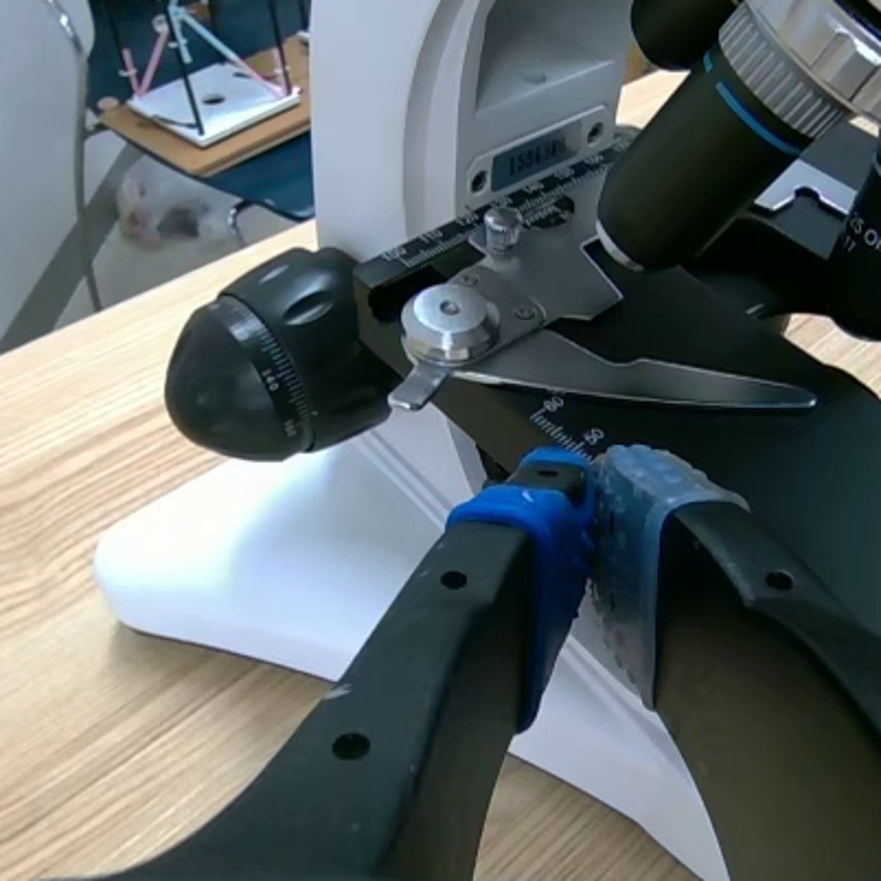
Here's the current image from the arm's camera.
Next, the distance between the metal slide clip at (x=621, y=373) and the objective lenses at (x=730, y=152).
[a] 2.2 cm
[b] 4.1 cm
b
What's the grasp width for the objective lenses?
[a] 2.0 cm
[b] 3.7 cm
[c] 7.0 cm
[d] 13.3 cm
a
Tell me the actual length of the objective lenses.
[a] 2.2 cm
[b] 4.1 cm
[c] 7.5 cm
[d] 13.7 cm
b
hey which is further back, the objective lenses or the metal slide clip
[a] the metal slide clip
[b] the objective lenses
a
